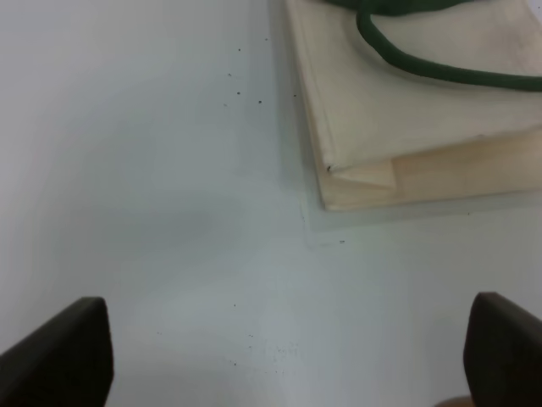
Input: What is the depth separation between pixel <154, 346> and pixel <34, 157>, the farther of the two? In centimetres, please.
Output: 9.4 cm.
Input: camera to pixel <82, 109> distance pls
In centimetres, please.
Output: 48.6 cm.
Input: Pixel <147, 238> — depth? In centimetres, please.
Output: 41.0 cm.
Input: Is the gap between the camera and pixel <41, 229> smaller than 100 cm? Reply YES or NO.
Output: YES.
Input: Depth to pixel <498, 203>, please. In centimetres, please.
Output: 41.7 cm.
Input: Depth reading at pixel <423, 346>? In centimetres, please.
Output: 35.8 cm.
